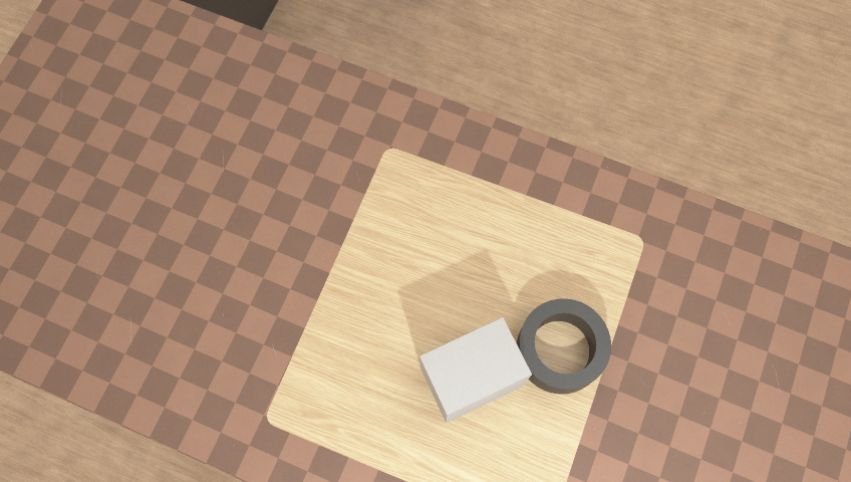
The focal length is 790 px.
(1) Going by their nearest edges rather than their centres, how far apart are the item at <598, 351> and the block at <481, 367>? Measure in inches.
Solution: 0.3 inches
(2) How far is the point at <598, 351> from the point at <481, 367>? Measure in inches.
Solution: 6.3 inches
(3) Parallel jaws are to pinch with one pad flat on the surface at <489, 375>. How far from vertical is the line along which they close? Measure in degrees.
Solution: 0 deg
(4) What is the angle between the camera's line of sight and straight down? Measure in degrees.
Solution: 18 deg
